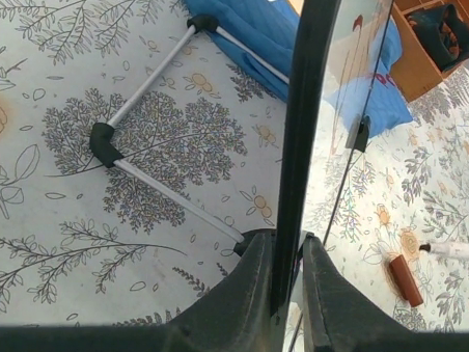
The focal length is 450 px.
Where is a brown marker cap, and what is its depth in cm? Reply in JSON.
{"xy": [406, 279], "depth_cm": 36.2}
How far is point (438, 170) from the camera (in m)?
0.506
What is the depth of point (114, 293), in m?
0.214
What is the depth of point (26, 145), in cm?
21.5
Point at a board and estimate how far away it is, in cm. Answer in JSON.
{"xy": [315, 89], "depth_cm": 9.3}
